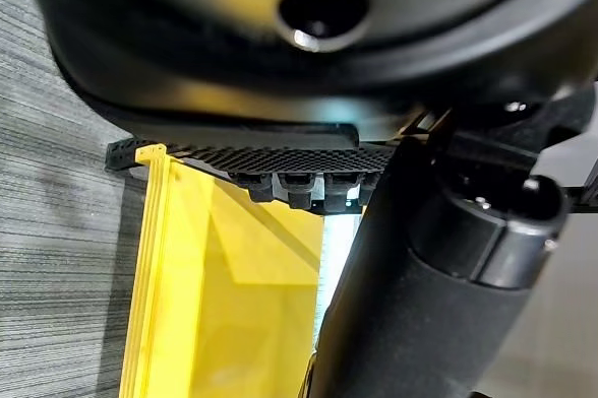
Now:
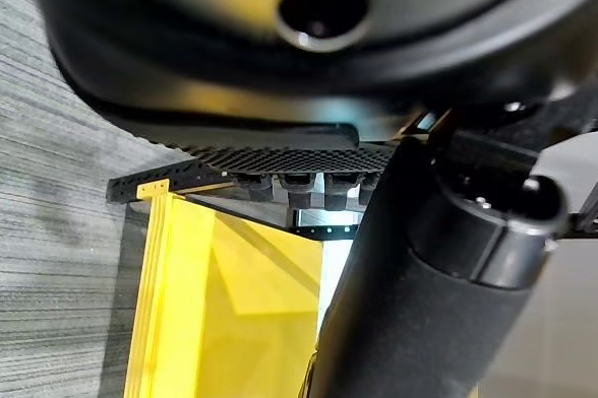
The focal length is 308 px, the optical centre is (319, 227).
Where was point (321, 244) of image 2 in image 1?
[322, 218]
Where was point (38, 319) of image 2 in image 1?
[40, 281]
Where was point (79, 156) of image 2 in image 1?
[78, 119]
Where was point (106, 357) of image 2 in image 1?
[108, 322]
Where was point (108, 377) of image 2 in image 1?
[110, 340]
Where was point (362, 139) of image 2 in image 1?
on the gripper
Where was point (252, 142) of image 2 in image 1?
on the gripper
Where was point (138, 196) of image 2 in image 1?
[137, 160]
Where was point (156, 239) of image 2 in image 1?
[153, 207]
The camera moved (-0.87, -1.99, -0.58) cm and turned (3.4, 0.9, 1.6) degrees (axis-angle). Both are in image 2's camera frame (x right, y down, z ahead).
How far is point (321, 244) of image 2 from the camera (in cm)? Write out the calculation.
Match in image 1: (322, 218)
Lens distortion: small
Without the rotation = (322, 218) rotated by (-3.4, -0.9, -1.6) degrees = (317, 236)
Parallax in y = 236 − 244 = -8 px, too small to triangulate
Depth ≈ 81.7 cm
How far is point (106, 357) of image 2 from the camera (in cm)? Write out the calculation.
Match in image 1: (108, 322)
Lens distortion: small
Without the rotation = (108, 322) rotated by (-3.4, -0.9, -1.6) degrees = (99, 350)
Parallax in x = 99 − 106 = -7 px, too small to triangulate
Depth ≈ 61.8 cm
